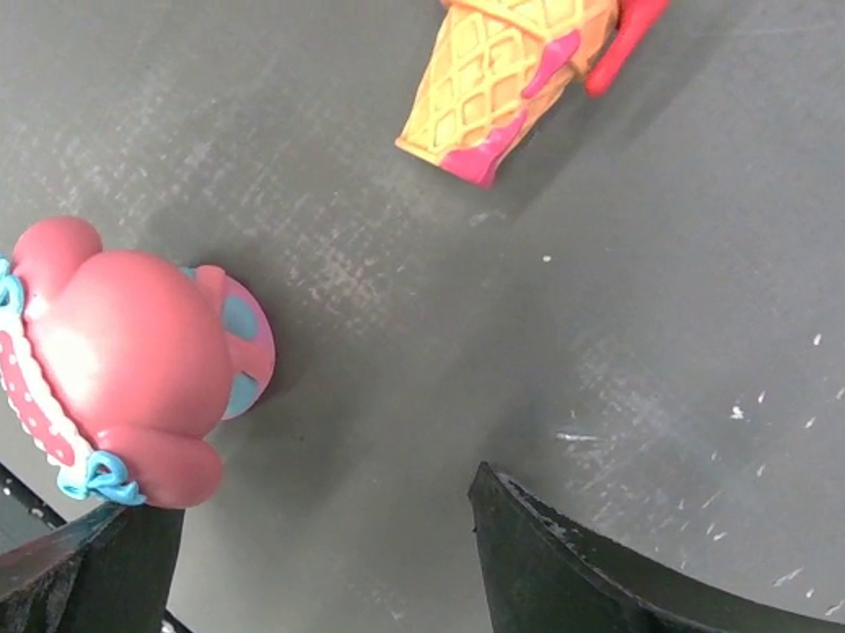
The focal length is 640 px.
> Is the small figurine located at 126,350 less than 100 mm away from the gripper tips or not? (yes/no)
Yes
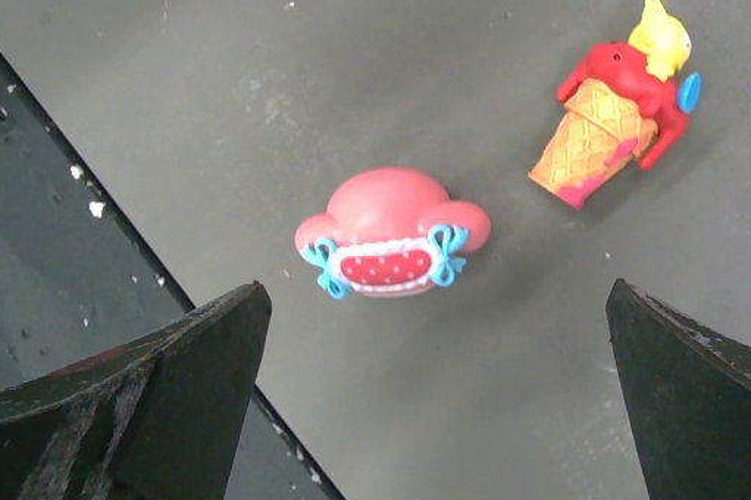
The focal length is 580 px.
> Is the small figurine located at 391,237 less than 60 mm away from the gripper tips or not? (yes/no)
Yes
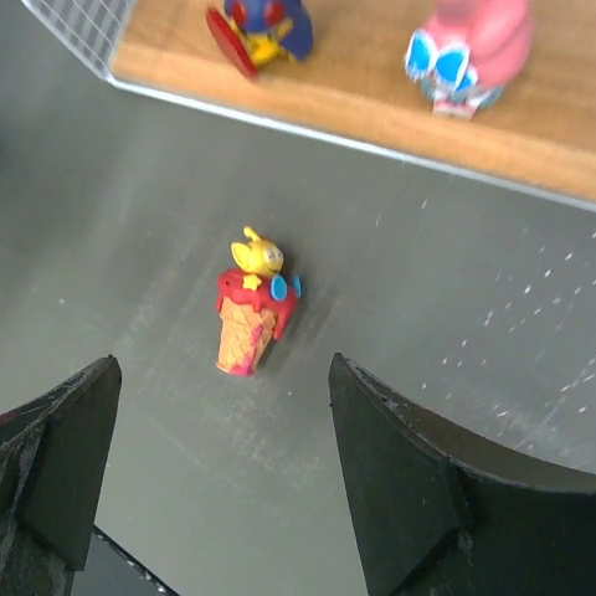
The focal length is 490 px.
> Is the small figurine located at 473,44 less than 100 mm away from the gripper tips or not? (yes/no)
No
